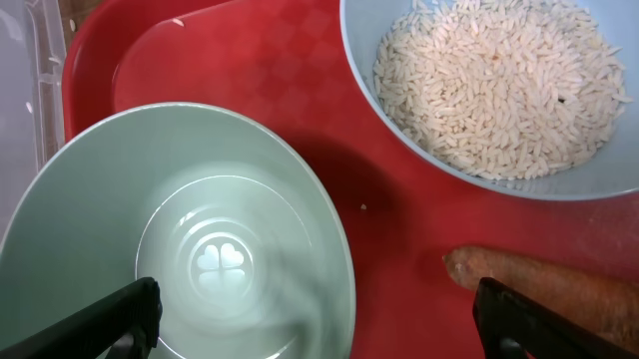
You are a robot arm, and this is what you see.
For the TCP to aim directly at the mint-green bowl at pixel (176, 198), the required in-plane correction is six centimetres left and zero centimetres up.
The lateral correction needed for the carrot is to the right.
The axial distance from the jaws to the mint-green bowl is five centimetres.
